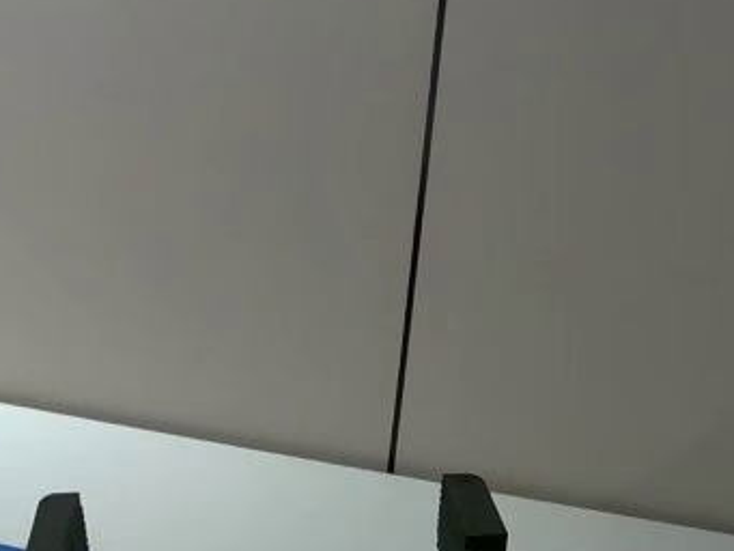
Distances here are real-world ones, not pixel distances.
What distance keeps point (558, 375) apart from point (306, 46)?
0.816 ft

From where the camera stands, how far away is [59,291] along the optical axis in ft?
1.884

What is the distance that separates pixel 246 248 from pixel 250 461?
0.145 metres

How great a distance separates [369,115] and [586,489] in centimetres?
27.4

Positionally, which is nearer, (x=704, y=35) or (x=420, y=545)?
(x=704, y=35)

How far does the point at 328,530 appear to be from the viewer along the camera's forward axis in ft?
1.667

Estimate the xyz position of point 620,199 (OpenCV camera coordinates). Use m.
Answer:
(0.137, -0.042, 0.493)

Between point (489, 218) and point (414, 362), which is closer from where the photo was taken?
point (489, 218)

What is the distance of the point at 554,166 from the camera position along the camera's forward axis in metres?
0.493

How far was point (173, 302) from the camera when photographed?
56.2 cm

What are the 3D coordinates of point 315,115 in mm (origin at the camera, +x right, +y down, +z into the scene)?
(-32, -95, 504)

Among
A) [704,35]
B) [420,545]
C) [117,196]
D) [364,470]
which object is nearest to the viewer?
[704,35]

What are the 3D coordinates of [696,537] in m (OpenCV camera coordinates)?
(0.196, 0.159, 0.541)

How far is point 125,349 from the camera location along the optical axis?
581 millimetres

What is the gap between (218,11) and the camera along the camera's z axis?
19.35 inches

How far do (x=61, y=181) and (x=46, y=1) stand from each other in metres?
0.115

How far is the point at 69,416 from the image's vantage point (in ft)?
1.938

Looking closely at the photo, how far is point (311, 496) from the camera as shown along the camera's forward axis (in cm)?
53.7

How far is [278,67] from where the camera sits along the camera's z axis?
49.8 cm

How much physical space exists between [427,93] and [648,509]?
0.966ft

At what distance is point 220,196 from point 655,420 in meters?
0.297

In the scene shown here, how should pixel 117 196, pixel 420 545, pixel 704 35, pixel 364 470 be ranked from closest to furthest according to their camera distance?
pixel 704 35, pixel 420 545, pixel 117 196, pixel 364 470

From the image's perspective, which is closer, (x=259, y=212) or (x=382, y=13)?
(x=382, y=13)
